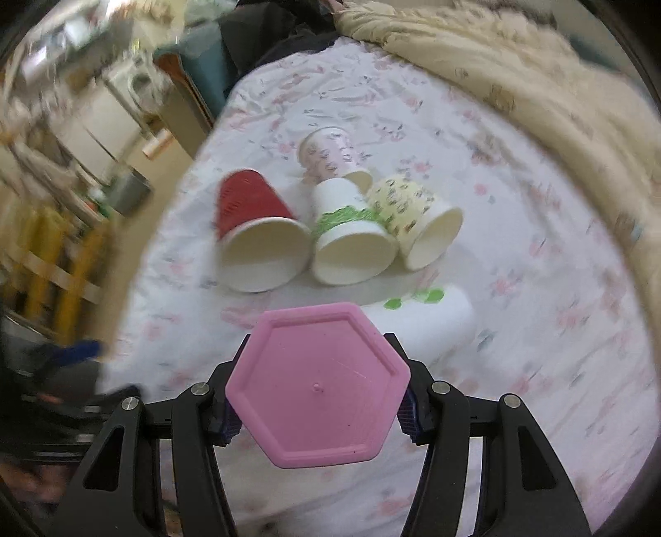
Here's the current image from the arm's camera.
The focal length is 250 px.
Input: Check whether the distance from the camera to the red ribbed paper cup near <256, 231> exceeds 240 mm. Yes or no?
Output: no
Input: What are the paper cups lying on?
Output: A white floral sheet
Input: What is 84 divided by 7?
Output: 12
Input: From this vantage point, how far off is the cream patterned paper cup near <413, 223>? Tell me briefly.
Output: Depth: 189 mm.
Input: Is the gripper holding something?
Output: Yes, it is.
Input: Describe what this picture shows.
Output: A black gripper holds a pink hexagonal object above a floral sheet where several paper cups, including a red one, are lying, with a cluttered room blurred in the background.
